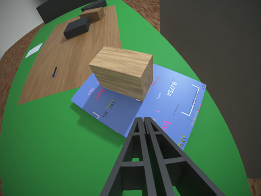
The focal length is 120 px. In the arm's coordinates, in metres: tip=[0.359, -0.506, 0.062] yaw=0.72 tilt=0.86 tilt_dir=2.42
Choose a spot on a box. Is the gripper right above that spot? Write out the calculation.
Box: pixel (77, 27)
Where the gripper would land if lowered straight down: (145, 139)
Gap right in the picture ≈ -0.173 m
Gap up in the picture ≈ 0.312 m
Picture right, in the arm's axes = (cos(yaw), sin(yaw)) = (cos(0.72), sin(0.72)) = (0.752, 0.659)
Picture up, in the arm's axes = (-sin(yaw), cos(yaw)) = (-0.659, 0.752)
Move = gap right * picture right + gap up * picture up = -0.173 * (0.752, 0.659) + 0.312 * (-0.659, 0.752) = (-0.336, 0.121) m
Target = tip + move = (0.359, -0.506) + (-0.336, 0.121) = (0.023, -0.385) m
Distance to move = sqrt((-0.336)^2 + 0.121^2) = 0.357 m
Lined up (within 0.02 m)? 0.357 >= 0.02, so no
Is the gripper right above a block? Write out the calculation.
Block: pixel (124, 71)
Where the gripper would land if lowered straight down: (145, 139)
Gap right in the picture ≈ -0.016 m
Gap up in the picture ≈ 0.063 m
Picture right, in the arm's axes = (cos(yaw), sin(yaw)) = (cos(0.72), sin(0.72)) = (0.752, 0.659)
Picture up, in the arm's axes = (-sin(yaw), cos(yaw)) = (-0.659, 0.752)
Move = gap right * picture right + gap up * picture up = -0.016 * (0.752, 0.659) + 0.063 * (-0.659, 0.752) = (-0.054, 0.037) m
Target = tip + move = (0.359, -0.506) + (-0.054, 0.037) = (0.305, -0.469) m
Distance to move = sqrt((-0.054)^2 + 0.037^2) = 0.065 m
Lined up (within 0.02 m)? 0.065 >= 0.02, so no
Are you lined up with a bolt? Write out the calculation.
Bolt: pixel (54, 72)
Where the gripper would land if lowered straight down: (145, 139)
Gap right in the picture ≈ -0.200 m
Gap up in the picture ≈ 0.151 m
Picture right, in the arm's axes = (cos(yaw), sin(yaw)) = (cos(0.72), sin(0.72)) = (0.752, 0.659)
Picture up, in the arm's axes = (-sin(yaw), cos(yaw)) = (-0.659, 0.752)
Move = gap right * picture right + gap up * picture up = -0.200 * (0.752, 0.659) + 0.151 * (-0.659, 0.752) = (-0.250, -0.018) m
Target = tip + move = (0.359, -0.506) + (-0.250, -0.018) = (0.109, -0.524) m
Distance to move = sqrt((-0.250)^2 + (-0.018)^2) = 0.251 m
Lined up (within 0.02 m)? 0.251 >= 0.02, so no
